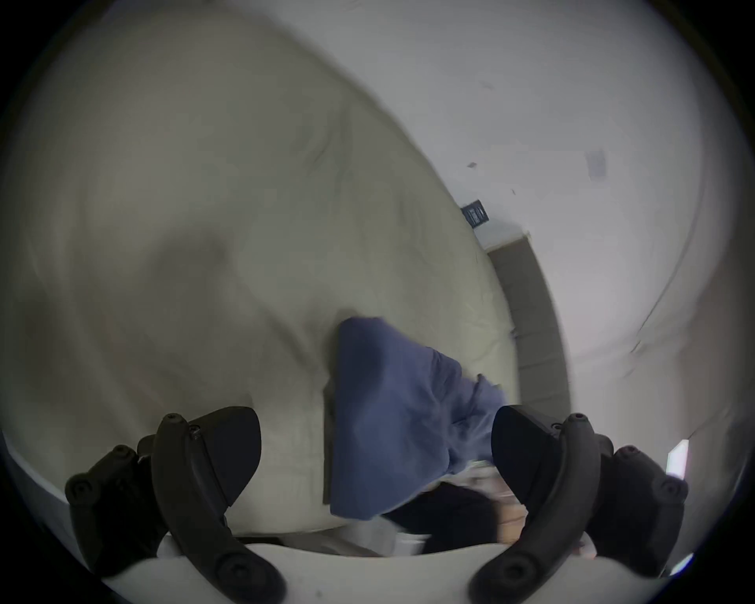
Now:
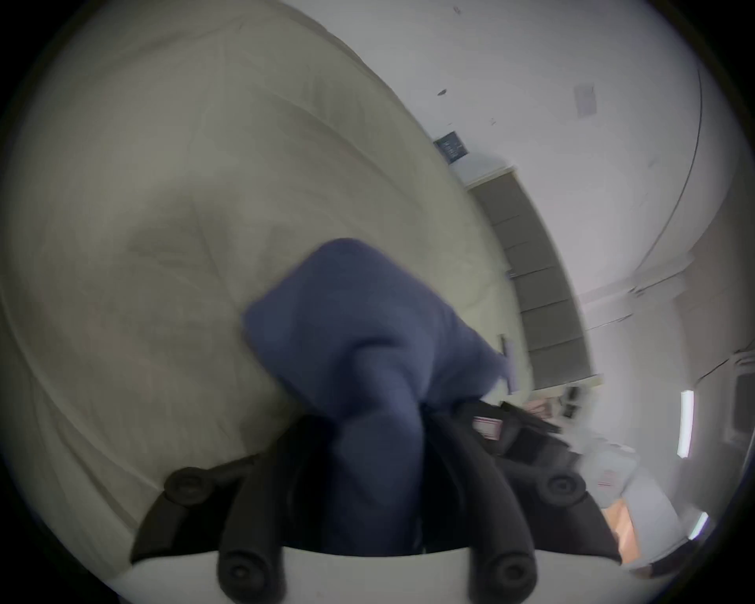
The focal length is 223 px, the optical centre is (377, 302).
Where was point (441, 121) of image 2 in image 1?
[469, 191]
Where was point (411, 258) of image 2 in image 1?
[452, 331]
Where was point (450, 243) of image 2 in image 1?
[470, 315]
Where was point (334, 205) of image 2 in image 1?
[426, 305]
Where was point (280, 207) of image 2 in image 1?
[412, 311]
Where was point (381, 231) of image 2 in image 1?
[441, 317]
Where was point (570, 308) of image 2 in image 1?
[562, 365]
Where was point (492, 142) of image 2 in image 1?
[511, 211]
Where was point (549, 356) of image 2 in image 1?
[539, 405]
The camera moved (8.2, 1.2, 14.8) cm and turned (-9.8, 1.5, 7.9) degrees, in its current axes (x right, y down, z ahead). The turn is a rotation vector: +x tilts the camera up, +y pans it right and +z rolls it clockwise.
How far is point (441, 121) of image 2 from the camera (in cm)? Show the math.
Match in image 1: (469, 191)
Lens distortion: too large to triangulate
Depth ~ 82.2 cm
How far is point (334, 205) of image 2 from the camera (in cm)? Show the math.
Match in image 1: (426, 305)
Lens distortion: too large to triangulate
Depth ~ 14.0 cm
